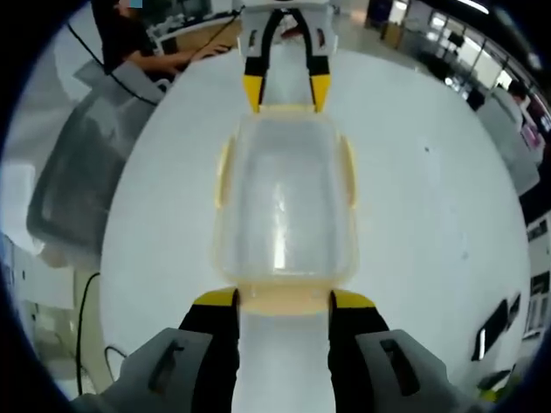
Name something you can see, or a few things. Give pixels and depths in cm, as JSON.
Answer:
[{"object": "end latch", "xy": [283, 298], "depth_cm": 11.6}]

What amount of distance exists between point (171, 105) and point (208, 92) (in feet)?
0.304

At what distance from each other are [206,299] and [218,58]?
0.641 meters

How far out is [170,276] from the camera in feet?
0.626

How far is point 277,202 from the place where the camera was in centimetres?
20.8

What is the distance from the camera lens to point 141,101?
1.082ft

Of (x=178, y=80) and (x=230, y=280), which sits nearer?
(x=230, y=280)

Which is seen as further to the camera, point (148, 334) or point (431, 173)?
point (431, 173)

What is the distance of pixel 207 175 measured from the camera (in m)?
0.244

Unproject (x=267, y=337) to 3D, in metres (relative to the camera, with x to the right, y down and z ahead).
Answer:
(-0.010, 0.139, 0.162)

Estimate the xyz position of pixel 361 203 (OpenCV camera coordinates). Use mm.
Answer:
(109, -5, 217)

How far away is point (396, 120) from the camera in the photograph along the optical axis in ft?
0.936

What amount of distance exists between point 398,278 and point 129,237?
1.220 feet

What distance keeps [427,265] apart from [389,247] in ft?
0.236

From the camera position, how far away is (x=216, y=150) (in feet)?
0.855

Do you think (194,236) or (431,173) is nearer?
(194,236)

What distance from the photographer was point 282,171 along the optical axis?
0.735 feet

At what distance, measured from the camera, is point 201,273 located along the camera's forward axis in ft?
0.630
